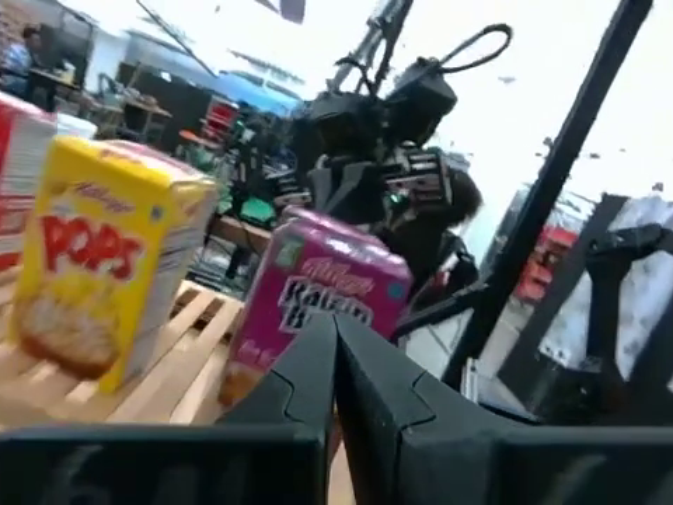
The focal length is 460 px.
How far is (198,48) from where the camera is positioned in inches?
187.56

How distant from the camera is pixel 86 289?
0.229 m

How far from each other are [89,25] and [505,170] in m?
4.553

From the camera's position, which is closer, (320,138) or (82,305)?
(82,305)

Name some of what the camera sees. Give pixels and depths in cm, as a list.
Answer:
- magenta box (321,302): 23.2 cm
- yellow box (104,260): 22.5 cm

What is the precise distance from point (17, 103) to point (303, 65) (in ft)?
15.994

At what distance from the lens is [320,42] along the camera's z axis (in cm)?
473.9

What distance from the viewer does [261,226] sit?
1942mm

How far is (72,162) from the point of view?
21.4cm

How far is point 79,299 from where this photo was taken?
0.230 meters

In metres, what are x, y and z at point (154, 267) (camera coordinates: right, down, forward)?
(-0.093, 0.008, 0.224)

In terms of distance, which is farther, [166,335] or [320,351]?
[166,335]

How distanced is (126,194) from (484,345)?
71.8 cm

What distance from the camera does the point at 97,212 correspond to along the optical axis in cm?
21.9

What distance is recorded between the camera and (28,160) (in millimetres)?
283

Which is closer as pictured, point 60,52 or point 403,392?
point 403,392

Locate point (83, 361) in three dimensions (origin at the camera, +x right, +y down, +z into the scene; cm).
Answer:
(-14.0, 6.0, 23.7)

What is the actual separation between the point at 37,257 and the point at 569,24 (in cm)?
452.3
